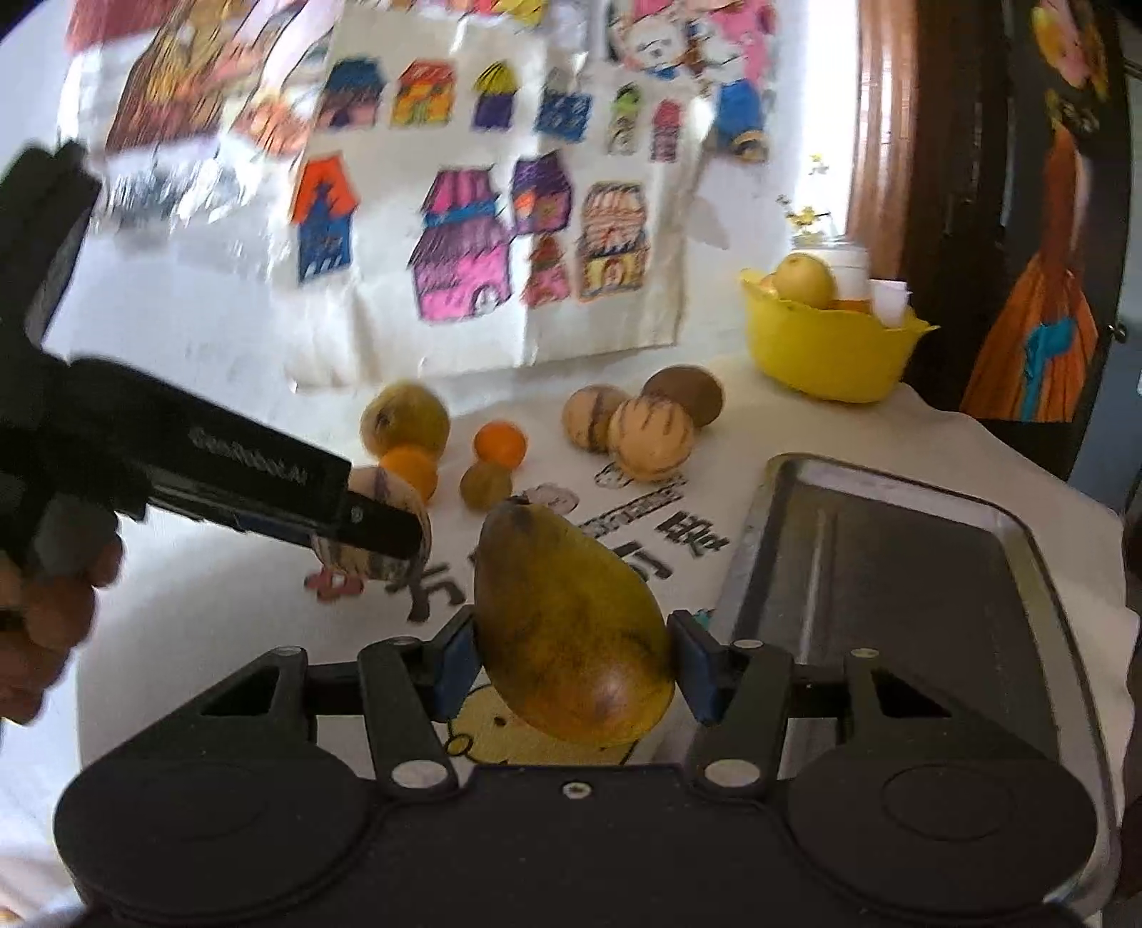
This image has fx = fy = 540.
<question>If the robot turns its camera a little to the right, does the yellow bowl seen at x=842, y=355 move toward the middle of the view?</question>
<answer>yes</answer>
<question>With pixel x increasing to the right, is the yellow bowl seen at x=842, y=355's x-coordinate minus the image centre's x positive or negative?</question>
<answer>positive</answer>
